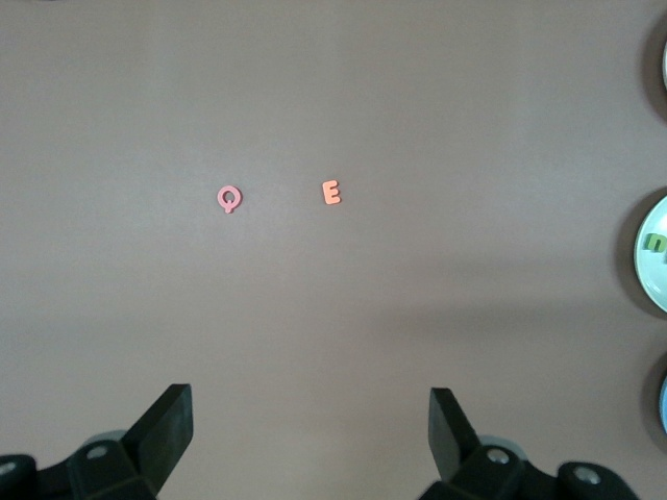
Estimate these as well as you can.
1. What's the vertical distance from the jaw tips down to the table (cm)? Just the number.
42.3
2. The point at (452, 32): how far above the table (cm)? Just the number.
0.0
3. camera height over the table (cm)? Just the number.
58.2
